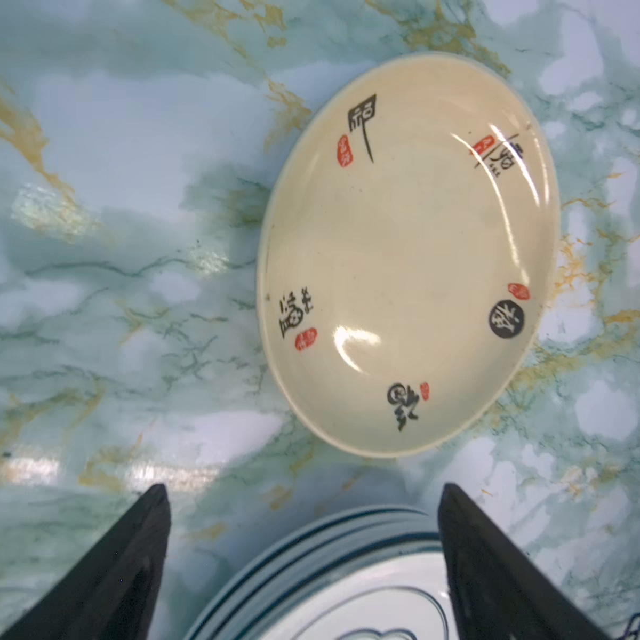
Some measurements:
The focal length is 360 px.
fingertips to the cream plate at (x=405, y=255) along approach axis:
10.0 cm.
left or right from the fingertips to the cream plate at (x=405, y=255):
Right.
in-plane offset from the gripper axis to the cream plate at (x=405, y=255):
Right: 5.2 cm; up: 2.9 cm.
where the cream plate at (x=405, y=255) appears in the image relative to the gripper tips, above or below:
Above.
